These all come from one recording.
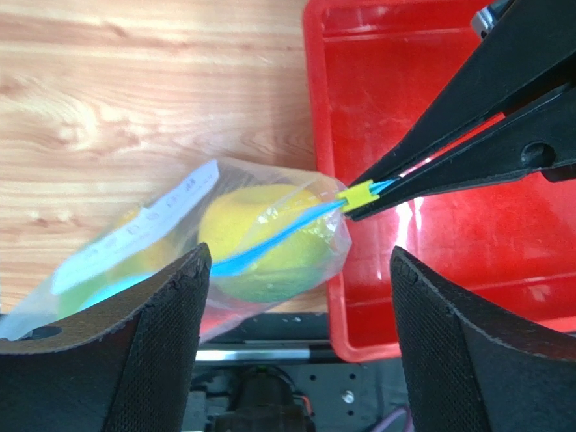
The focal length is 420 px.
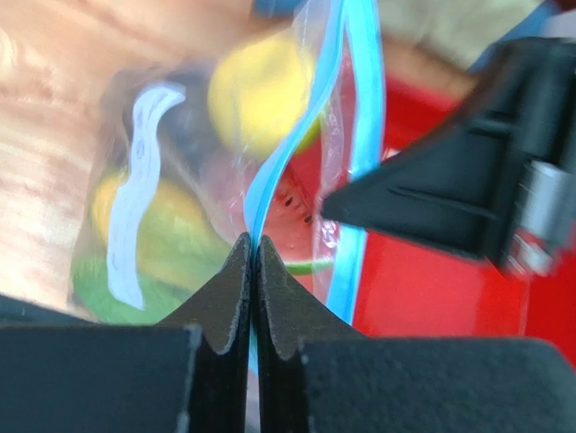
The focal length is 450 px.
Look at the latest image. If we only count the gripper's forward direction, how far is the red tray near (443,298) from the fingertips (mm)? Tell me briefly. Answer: 149 mm along the approach axis.
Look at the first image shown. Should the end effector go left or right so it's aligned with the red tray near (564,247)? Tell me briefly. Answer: Hmm, right.
